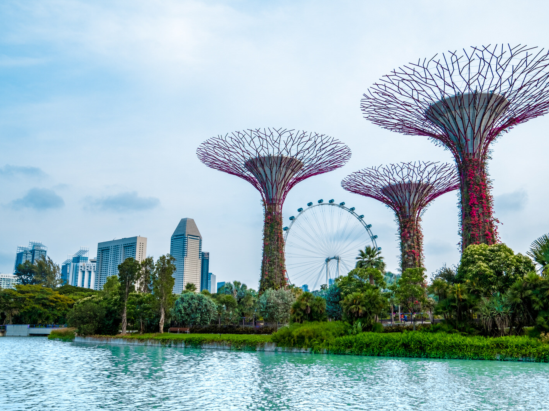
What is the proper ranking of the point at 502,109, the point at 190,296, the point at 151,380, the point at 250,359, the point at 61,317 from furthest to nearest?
1. the point at 61,317
2. the point at 190,296
3. the point at 502,109
4. the point at 250,359
5. the point at 151,380

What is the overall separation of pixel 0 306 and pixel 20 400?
2613 inches

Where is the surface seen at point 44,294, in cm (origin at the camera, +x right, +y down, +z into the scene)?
(-3646, 1408, 7563)

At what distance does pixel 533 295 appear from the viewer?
24400 mm

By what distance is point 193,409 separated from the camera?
1289 centimetres

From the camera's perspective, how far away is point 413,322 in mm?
31374

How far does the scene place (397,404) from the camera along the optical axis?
518 inches

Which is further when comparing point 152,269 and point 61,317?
point 61,317

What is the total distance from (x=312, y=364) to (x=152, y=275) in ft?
92.4

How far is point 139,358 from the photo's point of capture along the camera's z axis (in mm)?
27255

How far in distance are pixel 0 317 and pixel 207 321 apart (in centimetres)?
4747

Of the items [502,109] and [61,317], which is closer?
[502,109]

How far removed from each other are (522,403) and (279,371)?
1017 cm

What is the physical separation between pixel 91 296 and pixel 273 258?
32.9m

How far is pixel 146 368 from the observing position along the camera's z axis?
885 inches

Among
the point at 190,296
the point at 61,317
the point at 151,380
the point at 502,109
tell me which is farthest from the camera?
the point at 61,317

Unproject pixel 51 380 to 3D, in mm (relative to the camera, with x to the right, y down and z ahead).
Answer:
(-8802, 6933, 18826)

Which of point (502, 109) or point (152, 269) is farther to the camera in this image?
point (152, 269)

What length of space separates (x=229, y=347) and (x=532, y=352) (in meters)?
19.2

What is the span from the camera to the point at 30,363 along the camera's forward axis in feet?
84.9

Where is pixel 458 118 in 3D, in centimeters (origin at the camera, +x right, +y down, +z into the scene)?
(1339, -635, 3435)

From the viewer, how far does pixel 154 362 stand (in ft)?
81.7

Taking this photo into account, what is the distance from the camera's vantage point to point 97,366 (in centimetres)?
2370
